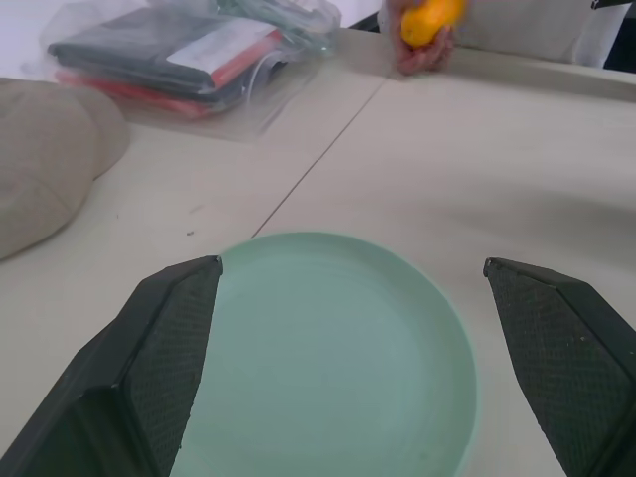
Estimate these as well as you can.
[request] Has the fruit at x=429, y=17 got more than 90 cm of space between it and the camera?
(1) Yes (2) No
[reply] (2) No
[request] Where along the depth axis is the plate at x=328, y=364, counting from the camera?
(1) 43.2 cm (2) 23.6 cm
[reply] (2) 23.6 cm
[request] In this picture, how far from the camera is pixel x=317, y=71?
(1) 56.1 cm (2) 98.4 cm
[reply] (1) 56.1 cm
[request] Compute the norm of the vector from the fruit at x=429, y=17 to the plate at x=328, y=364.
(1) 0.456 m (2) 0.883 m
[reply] (1) 0.456 m
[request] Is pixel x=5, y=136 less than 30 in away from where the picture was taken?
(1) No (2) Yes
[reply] (2) Yes
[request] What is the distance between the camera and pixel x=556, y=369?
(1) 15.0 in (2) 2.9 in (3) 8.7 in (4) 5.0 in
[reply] (2) 2.9 in
